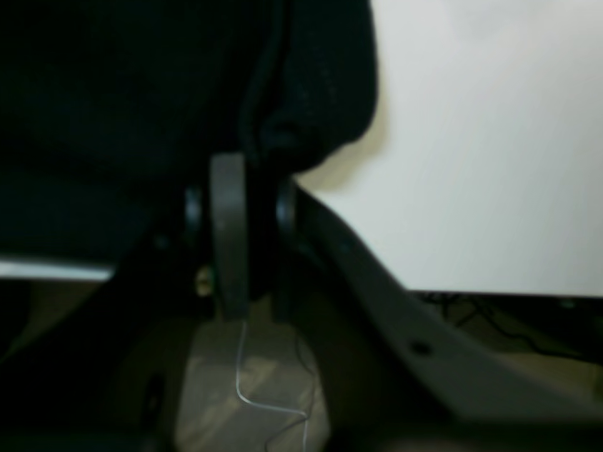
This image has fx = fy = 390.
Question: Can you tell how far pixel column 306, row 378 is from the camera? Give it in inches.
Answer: 41.3in

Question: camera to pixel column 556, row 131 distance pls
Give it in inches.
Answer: 6.2in

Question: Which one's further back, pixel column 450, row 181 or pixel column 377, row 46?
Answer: pixel column 450, row 181

